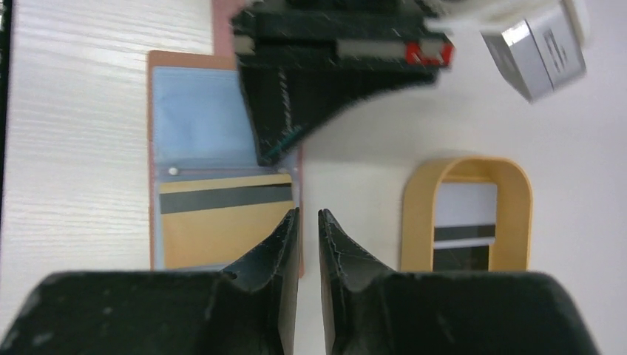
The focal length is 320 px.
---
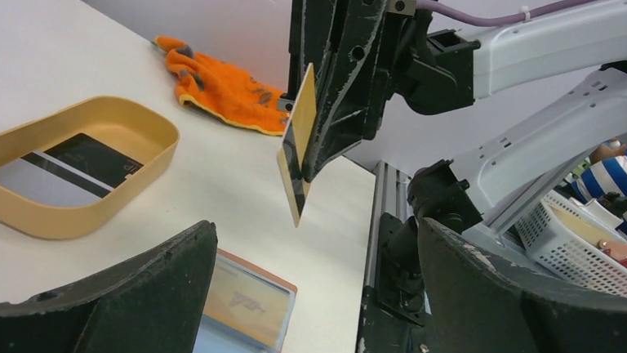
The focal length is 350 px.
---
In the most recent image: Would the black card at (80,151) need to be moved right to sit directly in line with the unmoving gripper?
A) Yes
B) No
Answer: A
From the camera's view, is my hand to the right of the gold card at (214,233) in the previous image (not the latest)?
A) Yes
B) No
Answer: A
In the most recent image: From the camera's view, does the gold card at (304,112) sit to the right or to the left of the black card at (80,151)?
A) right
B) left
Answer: A
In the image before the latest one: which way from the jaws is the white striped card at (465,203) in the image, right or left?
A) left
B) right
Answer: B
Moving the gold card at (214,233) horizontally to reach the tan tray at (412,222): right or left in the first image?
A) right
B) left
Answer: A
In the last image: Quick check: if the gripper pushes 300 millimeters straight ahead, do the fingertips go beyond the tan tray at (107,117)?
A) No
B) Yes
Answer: B
